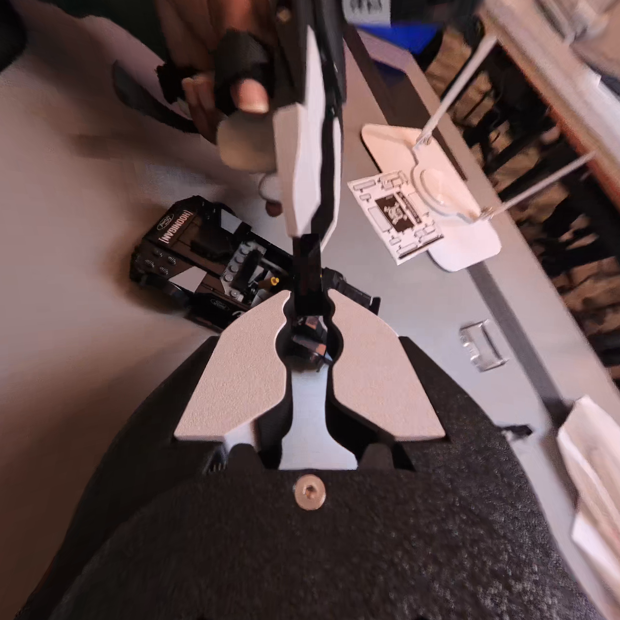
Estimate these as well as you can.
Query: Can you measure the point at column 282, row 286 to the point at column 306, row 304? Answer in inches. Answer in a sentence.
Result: The distance separating the point at column 282, row 286 and the point at column 306, row 304 is roughly 1.7 in.
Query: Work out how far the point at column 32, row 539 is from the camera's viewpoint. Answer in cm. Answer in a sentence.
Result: In this image, the depth of the point at column 32, row 539 is roughly 11.2 cm.
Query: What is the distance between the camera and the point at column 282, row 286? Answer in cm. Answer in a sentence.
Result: The range from the camera to the point at column 282, row 286 is 18.0 cm.
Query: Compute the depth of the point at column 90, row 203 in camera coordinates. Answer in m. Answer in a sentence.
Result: The camera sees the point at column 90, row 203 at a depth of 0.170 m.
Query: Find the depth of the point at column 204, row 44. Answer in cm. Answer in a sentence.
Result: Looking through the camera, the point at column 204, row 44 is about 15.3 cm away.
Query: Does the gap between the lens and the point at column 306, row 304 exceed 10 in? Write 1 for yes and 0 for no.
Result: 0
